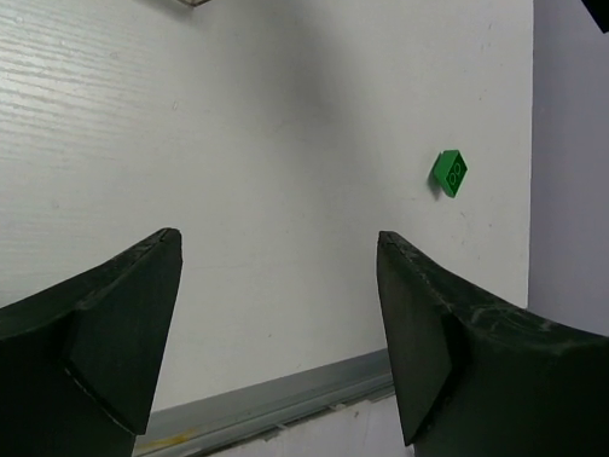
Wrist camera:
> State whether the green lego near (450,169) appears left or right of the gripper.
Right
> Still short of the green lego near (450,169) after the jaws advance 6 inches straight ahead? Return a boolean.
True
